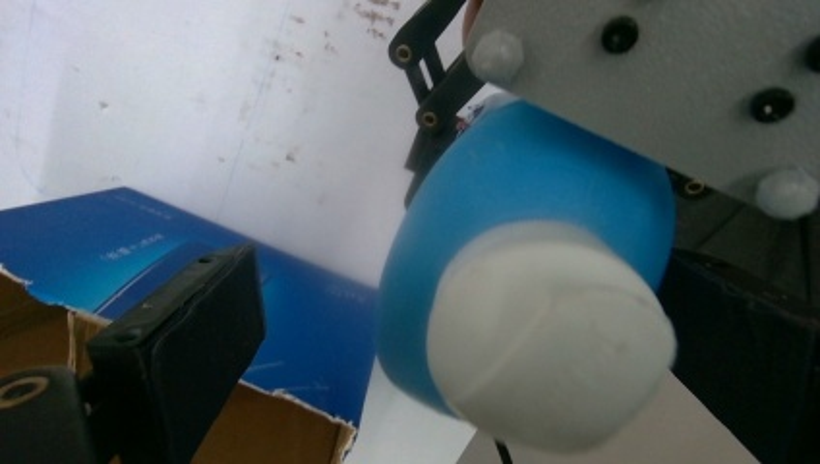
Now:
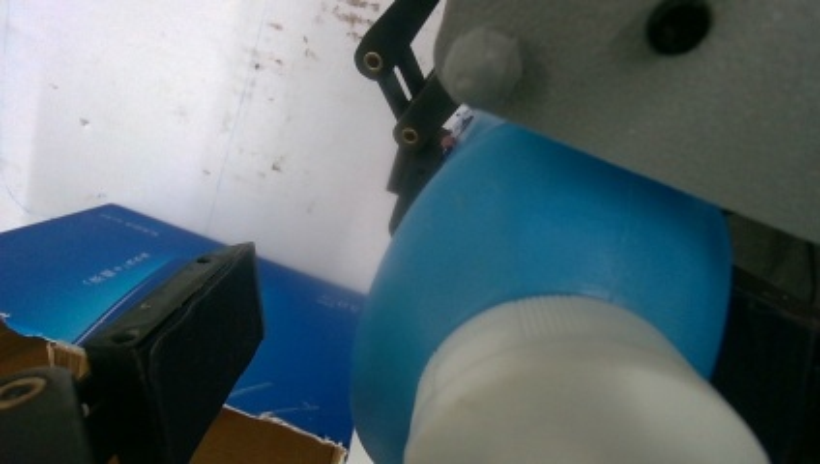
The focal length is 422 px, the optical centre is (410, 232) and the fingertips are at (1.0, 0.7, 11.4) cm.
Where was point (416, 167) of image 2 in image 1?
[433, 147]
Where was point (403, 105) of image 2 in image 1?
[424, 93]
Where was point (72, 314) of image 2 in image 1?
[92, 285]
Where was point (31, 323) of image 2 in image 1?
[53, 292]
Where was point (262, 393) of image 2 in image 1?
[274, 370]
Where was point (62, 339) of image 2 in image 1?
[83, 308]
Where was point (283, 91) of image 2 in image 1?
[301, 83]
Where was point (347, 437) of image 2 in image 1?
[357, 416]
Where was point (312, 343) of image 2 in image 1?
[321, 328]
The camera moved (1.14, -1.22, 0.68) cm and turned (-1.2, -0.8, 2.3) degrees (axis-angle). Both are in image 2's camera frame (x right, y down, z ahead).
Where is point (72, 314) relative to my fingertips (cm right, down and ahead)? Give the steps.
In image 1: (92, 285)
Lens distortion: small
With the camera's turn undone = (92, 285) rotated by (1.2, 0.8, -2.3) degrees = (104, 288)
Disparity in x = 104 - 72 = 32 px
Pixels from centre = 104 - 410 = -306 px
Depth = (focal length * move right - pixels from centre * move ahead) / disparity = (422 * 1.14 - (-306) * 0.68) / 32 = (481.08 - (-208.08)) / 32 = 689.16 / 32 = 21.5 cm
Right of the camera ≈ -17.5 cm
Down from the camera ≈ 4.2 cm
Offset = (right, down, depth) - fingertips = (-17.5, 4.2, 21.5) - (1.0, 0.7, 11.4) = (-18.5, 3.5, 10.1) cm
Would closing now pinch that exact spot? no
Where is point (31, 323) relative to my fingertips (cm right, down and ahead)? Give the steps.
In image 1: (53, 292)
Lens distortion: small
With the camera's turn undone = (53, 292) rotated by (1.2, 0.8, -2.3) degrees = (67, 296)
Disparity in x = 67 - 31 = 36 px
Pixels from centre = 67 - 410 = -343 px
Depth = (focal length * move right - pixels from centre * move ahead) / disparity = (422 * 1.14 - (-343) * 0.68) / 36 = (481.08 - (-233.24)) / 36 = 714.32 / 36 = 19.8 cm
Right of the camera ≈ -18.0 cm
Down from the camera ≈ 4.3 cm
Offset = (right, down, depth) - fingertips = (-18.0, 4.3, 19.8) - (1.0, 0.7, 11.4) = (-19.0, 3.6, 8.4) cm
Would closing now pinch that exact spot? no
